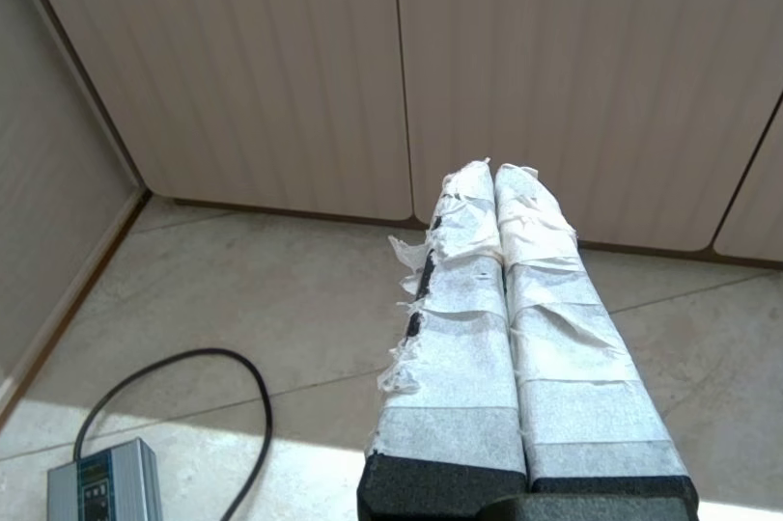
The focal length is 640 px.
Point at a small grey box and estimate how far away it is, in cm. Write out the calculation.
Position in the image: (102, 488)
Endpoints: (47, 492), (158, 492)
Apparent size = 158 - 47 = 111 px
Physical size ~ 12.2 cm
Depth = focal length * physical size / apparent size = 640 * 12.2 / 111 = 70.3 cm
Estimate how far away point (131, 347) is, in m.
0.884
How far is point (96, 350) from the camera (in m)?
0.884
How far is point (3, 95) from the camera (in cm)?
76.7
